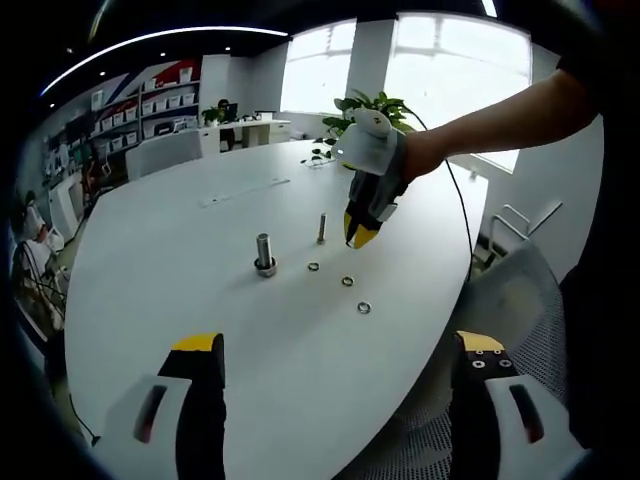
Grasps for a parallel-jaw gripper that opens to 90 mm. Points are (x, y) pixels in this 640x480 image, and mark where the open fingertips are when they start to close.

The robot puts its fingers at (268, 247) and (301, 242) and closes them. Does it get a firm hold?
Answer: No

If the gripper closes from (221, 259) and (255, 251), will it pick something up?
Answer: No

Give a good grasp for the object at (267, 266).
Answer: [[250, 259], [279, 252]]

